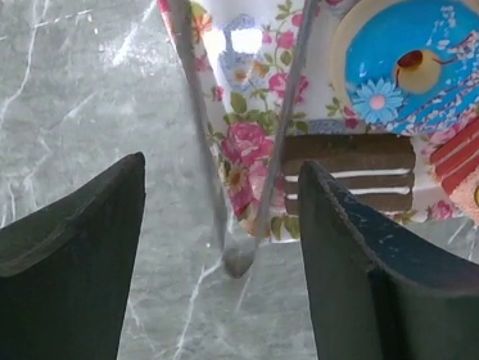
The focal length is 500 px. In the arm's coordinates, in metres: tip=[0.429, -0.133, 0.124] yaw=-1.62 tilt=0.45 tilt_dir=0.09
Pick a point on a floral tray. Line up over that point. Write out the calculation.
Floral tray: pixel (247, 4)
Going straight down, the gripper lands at: (246, 52)
Offset right in the picture ≈ 0.001 m
Offset up in the picture ≈ 0.024 m
Picture right, in the arm's axes = (cos(yaw), sin(yaw)) = (cos(-1.62), sin(-1.62)) = (-0.049, -0.999)
Picture up, in the arm's axes = (-sin(yaw), cos(yaw)) = (0.999, -0.049)
Move = offset right * picture right + offset up * picture up = 0.001 * (-0.049, -0.999) + 0.024 * (0.999, -0.049) = (0.024, -0.002) m
New position = tip + move = (0.429, -0.133) + (0.024, -0.002) = (0.453, -0.135) m
Distance to move = sqrt(0.024^2 + (-0.002)^2) = 0.024 m
Lined up already (within 0.02 m)? 0.024 >= 0.02, so no
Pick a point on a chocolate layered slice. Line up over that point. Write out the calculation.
Chocolate layered slice: pixel (373, 165)
Going straight down, the gripper lands at: (246, 52)
Offset right in the picture ≈ 0.063 m
Offset up in the picture ≈ -0.047 m
Picture right, in the arm's axes = (cos(yaw), sin(yaw)) = (cos(-1.62), sin(-1.62)) = (-0.049, -0.999)
Picture up, in the arm's axes = (-sin(yaw), cos(yaw)) = (0.999, -0.049)
Move = offset right * picture right + offset up * picture up = 0.063 * (-0.049, -0.999) + (-0.047) * (0.999, -0.049) = (-0.050, -0.061) m
New position = tip + move = (0.429, -0.133) + (-0.050, -0.061) = (0.379, -0.194) m
Distance to move = sqrt((-0.050)^2 + (-0.061)^2) = 0.079 m
Lined up already (within 0.02 m)? 0.079 >= 0.02, so no
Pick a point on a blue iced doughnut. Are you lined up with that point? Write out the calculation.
Blue iced doughnut: pixel (412, 49)
Going straight down, the gripper lands at: (246, 52)
Offset right in the picture ≈ 0.071 m
Offset up in the picture ≈ 0.015 m
Picture right, in the arm's axes = (cos(yaw), sin(yaw)) = (cos(-1.62), sin(-1.62)) = (-0.049, -0.999)
Picture up, in the arm's axes = (-sin(yaw), cos(yaw)) = (0.999, -0.049)
Move = offset right * picture right + offset up * picture up = 0.071 * (-0.049, -0.999) + 0.015 * (0.999, -0.049) = (0.012, -0.072) m
New position = tip + move = (0.429, -0.133) + (0.012, -0.072) = (0.441, -0.205) m
Distance to move = sqrt(0.012^2 + (-0.072)^2) = 0.073 m
Lined up (within 0.02 m)? 0.073 >= 0.02, so no
